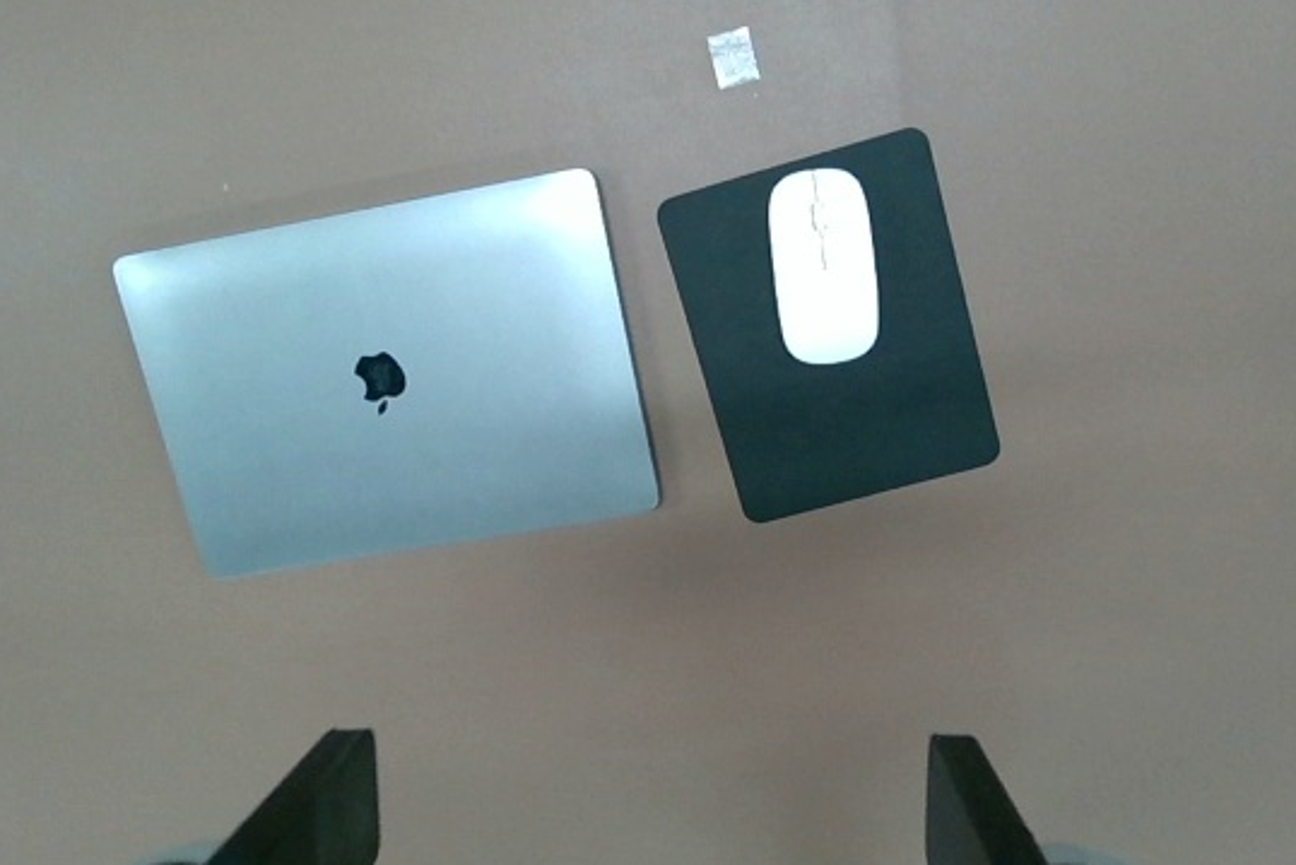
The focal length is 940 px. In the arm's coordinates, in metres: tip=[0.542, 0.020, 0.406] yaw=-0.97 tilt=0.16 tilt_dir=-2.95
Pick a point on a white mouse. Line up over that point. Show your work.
White mouse: pixel (820, 222)
Going straight down, the gripper lands at: (739, 345)
Error right in the image ≈ 0.048 m
Error up in the image ≈ 0.072 m
Image right, in the arm's axes = (cos(yaw), sin(yaw)) = (cos(-0.97), sin(-0.97)) = (0.565, -0.825)
Image up, in the arm's axes = (-sin(yaw), cos(yaw)) = (0.825, 0.565)
Move = error right × image right + error up × image up = 0.048 × (0.565, -0.825) + 0.072 × (0.825, 0.565) = (0.087, 0.001) m
Goal = tip + move = (0.542, 0.020) + (0.087, 0.001) = (0.629, 0.021) m
Length of the move = √(0.087² + 0.001²) = 0.087 m
Lined up before the move (within 0.02 m)? 0.087 ≥ 0.02, so no
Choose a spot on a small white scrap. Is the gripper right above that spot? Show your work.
Small white scrap: pixel (735, 66)
Going straight down, the gripper lands at: (739, 345)
Error right in the image ≈ 0.000 m
Error up in the image ≈ 0.160 m
Image right, in the arm's axes = (cos(yaw), sin(yaw)) = (cos(-0.97), sin(-0.97)) = (0.565, -0.825)
Image up, in the arm's axes = (-sin(yaw), cos(yaw)) = (0.825, 0.565)
Move = error right × image right + error up × image up = 0.000 × (0.565, -0.825) + 0.160 × (0.825, 0.565) = (0.132, 0.090) m
Goal = tip + move = (0.542, 0.020) + (0.132, 0.090) = (0.674, 0.110) m
Length of the move = √(0.132² + 0.090²) = 0.160 m
Lined up (within 0.02 m)? 0.160 ≥ 0.02, so no
